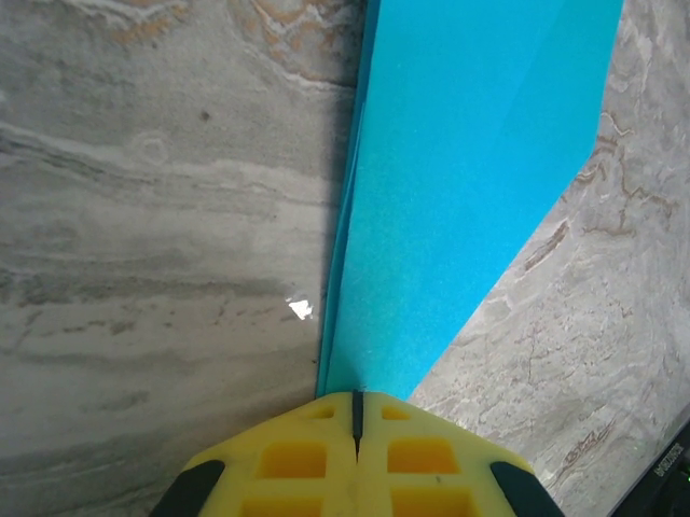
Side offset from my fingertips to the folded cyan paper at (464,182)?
About 0.025m right, I think.
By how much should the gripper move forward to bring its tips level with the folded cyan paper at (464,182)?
It's 0.028m.
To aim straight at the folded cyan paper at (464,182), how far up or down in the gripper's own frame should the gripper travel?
It's 0.045m up.
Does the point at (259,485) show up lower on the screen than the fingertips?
Yes.
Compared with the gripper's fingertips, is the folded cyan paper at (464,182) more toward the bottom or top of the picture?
The folded cyan paper at (464,182) is nearer the top of the picture than the gripper's fingertips.
